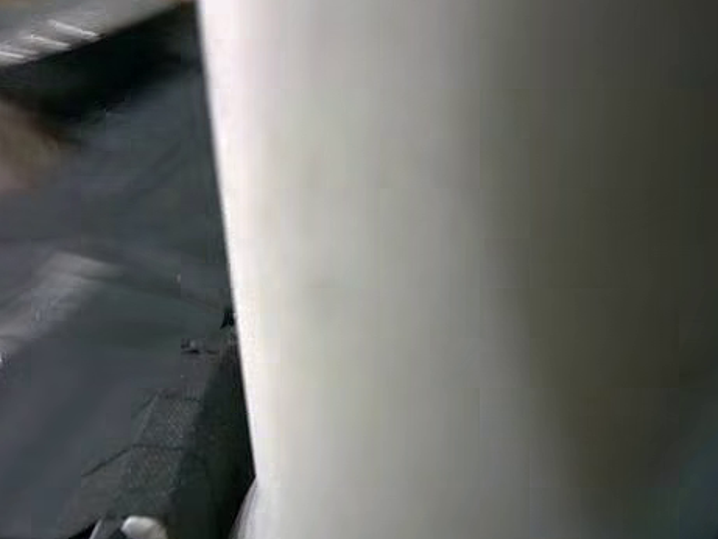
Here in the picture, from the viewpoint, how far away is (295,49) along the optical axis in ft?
0.179

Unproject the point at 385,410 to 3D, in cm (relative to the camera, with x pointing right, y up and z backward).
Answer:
(0.3, -1.4, -6.1)

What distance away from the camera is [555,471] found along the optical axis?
6.0 cm

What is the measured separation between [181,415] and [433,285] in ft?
0.114

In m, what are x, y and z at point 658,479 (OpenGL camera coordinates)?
(0.030, -0.021, -0.062)

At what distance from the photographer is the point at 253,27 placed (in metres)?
0.057

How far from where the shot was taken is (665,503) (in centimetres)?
6.4

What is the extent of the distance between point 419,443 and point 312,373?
13 mm

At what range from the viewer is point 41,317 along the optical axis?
431 mm

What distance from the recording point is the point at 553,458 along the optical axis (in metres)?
0.059

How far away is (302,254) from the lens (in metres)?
0.061

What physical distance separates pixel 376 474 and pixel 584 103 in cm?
4.0

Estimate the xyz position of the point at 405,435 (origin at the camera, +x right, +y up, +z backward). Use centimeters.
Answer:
(0.5, -1.6, -6.1)

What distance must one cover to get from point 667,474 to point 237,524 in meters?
0.047

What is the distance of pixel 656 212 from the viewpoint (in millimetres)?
50

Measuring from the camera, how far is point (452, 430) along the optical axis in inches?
2.34

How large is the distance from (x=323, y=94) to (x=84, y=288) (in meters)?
0.432
